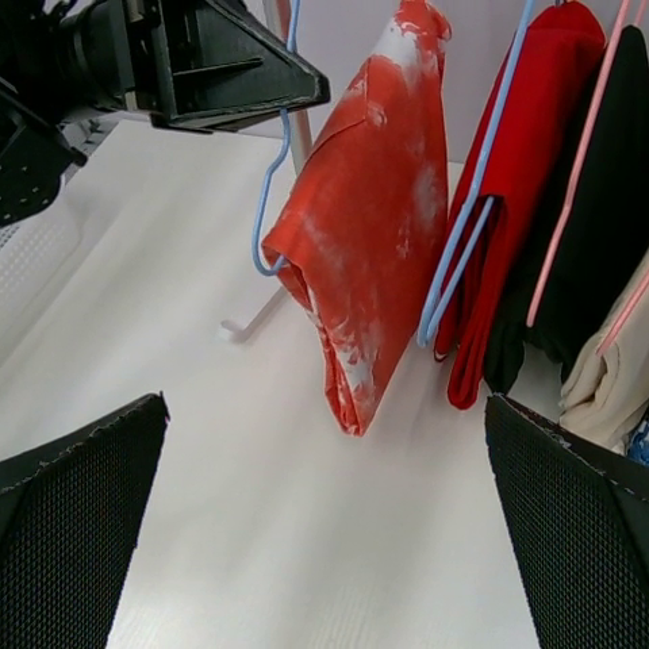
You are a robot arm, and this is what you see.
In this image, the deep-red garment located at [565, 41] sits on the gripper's right.
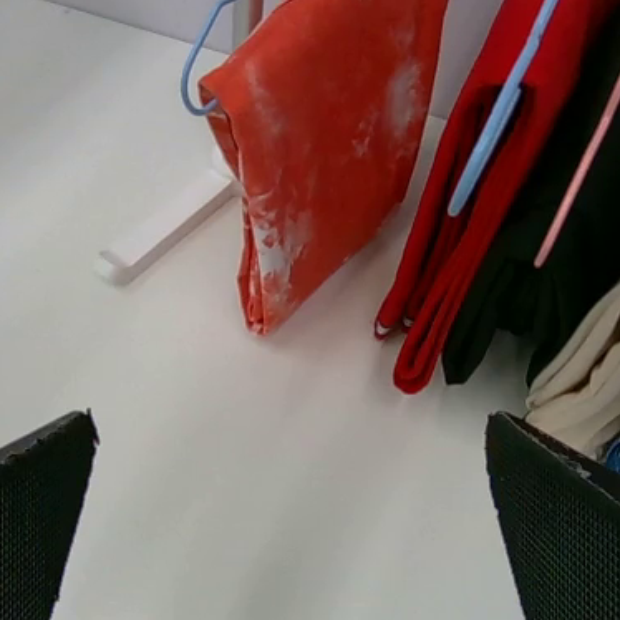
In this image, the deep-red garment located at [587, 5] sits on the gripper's right.
